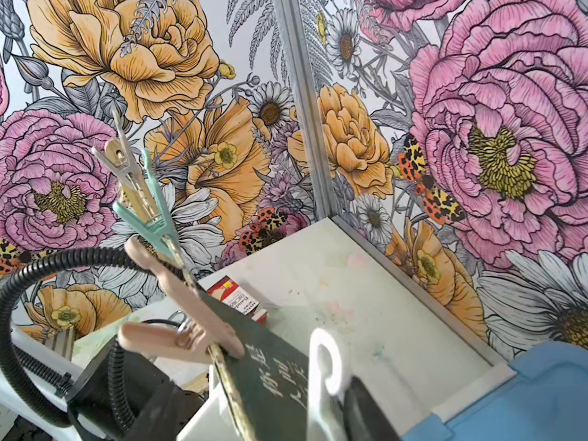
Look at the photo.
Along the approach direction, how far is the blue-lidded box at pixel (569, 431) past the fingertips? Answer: approx. 132 mm
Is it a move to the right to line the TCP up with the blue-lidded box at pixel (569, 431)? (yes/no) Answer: yes
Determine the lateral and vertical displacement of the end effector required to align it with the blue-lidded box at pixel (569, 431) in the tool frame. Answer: right 274 mm, then down 229 mm
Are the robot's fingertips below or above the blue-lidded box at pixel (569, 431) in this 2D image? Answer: above
